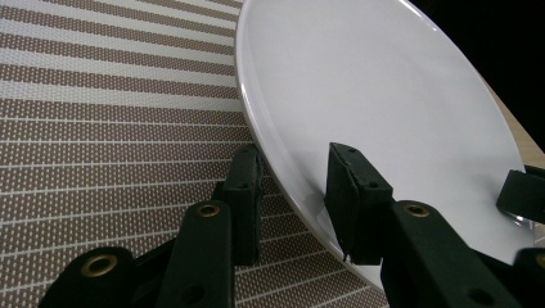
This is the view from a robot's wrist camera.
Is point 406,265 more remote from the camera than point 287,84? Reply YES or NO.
NO.
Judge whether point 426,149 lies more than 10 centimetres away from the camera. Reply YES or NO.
YES.
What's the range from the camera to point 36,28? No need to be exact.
16 centimetres.
